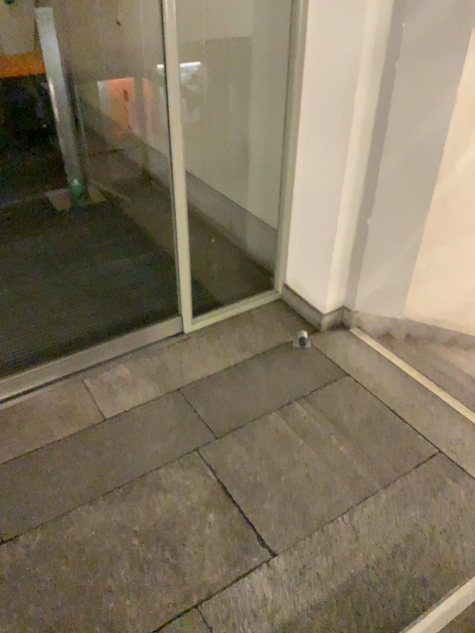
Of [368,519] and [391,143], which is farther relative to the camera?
[391,143]

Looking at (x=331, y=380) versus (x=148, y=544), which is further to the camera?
(x=331, y=380)

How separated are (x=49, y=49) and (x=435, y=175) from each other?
2.78 m

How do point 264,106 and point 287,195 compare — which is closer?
point 287,195

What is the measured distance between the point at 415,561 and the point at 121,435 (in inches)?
48.7

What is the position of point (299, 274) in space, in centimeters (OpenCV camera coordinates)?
(34, -19, 288)

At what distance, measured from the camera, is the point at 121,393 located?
2.45m

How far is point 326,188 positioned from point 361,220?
250 mm

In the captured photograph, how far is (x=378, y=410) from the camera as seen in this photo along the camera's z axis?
2389 mm

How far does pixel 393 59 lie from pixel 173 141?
99cm

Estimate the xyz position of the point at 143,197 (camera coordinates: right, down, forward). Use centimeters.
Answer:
(-75, -90, 425)

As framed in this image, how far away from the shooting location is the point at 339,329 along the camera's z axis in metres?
2.87

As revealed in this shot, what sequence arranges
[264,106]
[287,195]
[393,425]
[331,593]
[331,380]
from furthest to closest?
[264,106] > [287,195] > [331,380] > [393,425] > [331,593]

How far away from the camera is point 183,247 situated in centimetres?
259

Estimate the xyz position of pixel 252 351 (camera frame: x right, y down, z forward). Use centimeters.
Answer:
(8, 21, 271)

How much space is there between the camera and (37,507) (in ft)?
6.47

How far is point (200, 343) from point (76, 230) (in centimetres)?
160

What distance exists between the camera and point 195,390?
8.11 feet

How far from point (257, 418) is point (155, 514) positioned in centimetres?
62

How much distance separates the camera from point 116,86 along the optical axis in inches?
181

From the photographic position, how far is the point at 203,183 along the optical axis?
386 cm

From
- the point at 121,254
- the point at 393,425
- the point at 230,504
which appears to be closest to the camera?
the point at 230,504

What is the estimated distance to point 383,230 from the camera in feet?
8.97
